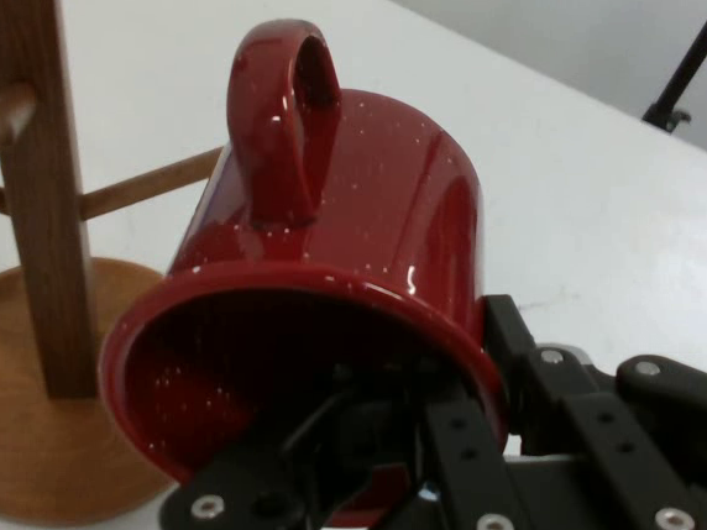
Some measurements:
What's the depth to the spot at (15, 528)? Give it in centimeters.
33.1 cm
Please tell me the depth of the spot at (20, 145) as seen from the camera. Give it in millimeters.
237 mm
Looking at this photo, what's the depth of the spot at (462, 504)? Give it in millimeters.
99 mm
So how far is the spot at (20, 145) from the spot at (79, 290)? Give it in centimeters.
7.3 cm
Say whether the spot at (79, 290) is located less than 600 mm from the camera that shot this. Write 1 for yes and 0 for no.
1
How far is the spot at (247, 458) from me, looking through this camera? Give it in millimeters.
122 mm
